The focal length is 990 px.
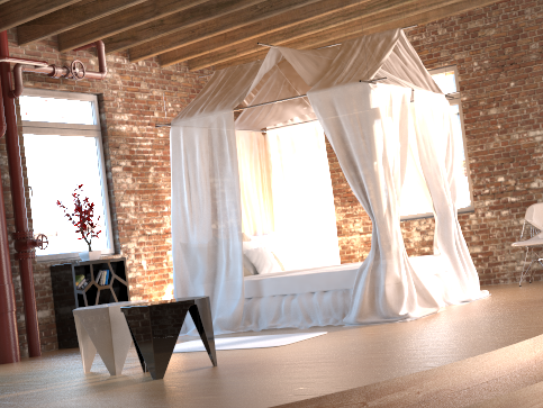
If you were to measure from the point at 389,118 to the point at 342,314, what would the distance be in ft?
5.91

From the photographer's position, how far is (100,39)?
34.5ft

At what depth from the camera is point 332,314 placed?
29.1 ft

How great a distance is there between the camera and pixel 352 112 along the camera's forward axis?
878cm

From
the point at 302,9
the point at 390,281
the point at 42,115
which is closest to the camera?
the point at 390,281

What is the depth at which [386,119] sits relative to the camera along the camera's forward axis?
8.92m

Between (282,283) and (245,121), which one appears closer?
(282,283)

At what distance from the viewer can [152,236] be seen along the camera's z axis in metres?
11.5

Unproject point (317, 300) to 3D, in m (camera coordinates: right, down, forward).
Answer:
(0.42, 0.87, 8.96)

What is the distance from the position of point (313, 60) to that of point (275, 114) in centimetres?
151

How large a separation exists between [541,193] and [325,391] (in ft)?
23.2

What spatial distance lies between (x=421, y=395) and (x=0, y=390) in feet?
10.2

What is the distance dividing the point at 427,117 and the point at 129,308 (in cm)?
417

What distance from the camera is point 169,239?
1172 cm

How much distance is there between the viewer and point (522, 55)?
1155 centimetres

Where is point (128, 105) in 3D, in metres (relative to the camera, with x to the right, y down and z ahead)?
(-1.64, -1.14, 11.38)

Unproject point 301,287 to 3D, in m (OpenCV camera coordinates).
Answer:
(0.28, 0.77, 9.12)

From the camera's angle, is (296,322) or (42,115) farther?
(42,115)

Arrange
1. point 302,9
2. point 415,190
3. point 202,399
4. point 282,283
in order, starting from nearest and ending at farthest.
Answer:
point 202,399, point 282,283, point 302,9, point 415,190

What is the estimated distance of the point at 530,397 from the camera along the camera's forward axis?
5.47 meters

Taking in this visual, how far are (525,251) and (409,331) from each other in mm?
4419

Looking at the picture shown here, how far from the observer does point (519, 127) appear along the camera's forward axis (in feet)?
38.0

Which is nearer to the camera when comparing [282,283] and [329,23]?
[282,283]
